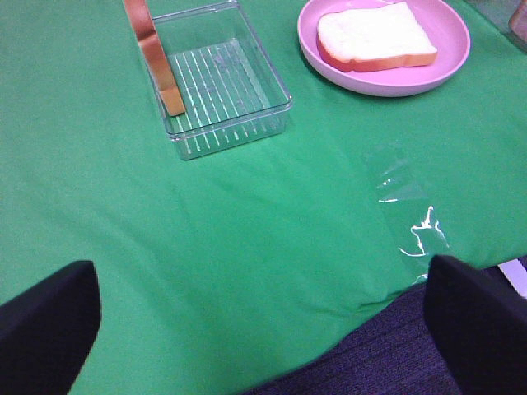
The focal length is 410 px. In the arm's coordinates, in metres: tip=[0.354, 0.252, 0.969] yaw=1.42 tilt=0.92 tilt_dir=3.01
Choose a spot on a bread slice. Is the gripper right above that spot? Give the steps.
Bread slice: at (357, 39)
Going straight down, the gripper lands at: (260, 379)
Error right in the picture ≈ 0.118 m
Error up in the picture ≈ 0.375 m
Picture right, in the arm's axes = (cos(yaw), sin(yaw)) = (cos(1.42), sin(1.42)) = (0.150, 0.989)
Picture up, in the arm's axes = (-sin(yaw), cos(yaw)) = (-0.989, 0.150)
Move = error right * picture right + error up * picture up = 0.118 * (0.150, 0.989) + 0.375 * (-0.989, 0.150) = (-0.353, 0.173) m
New position = tip + move = (0.354, 0.252) + (-0.353, 0.173) = (0.001, 0.425) m
Length of the move = sqrt((-0.353)^2 + 0.173^2) = 0.393 m
Lined up (within 0.02 m)? 0.393 >= 0.02, so no
